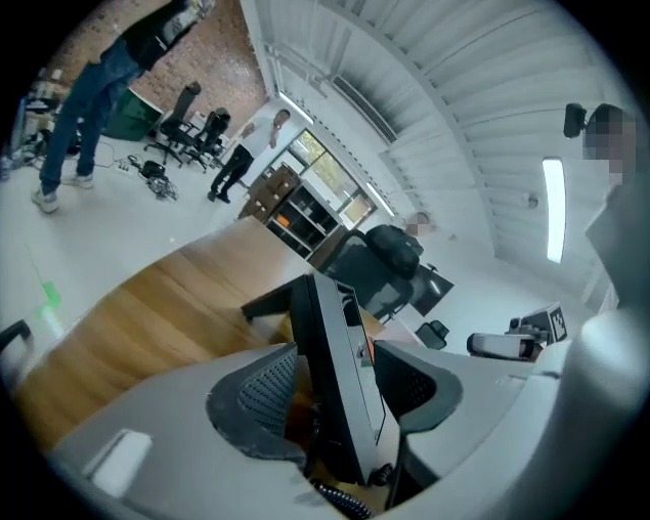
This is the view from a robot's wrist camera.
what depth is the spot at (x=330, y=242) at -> It's roughly 203.4 cm from the lens.
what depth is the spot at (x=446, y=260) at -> It's roughly 235.1 cm from the lens.
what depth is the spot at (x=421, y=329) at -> It's roughly 177.1 cm from the lens.
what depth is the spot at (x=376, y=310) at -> It's roughly 75.6 cm from the lens.
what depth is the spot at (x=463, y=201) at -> It's roughly 181.1 cm from the lens.
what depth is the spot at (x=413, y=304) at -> It's roughly 209.4 cm from the lens.
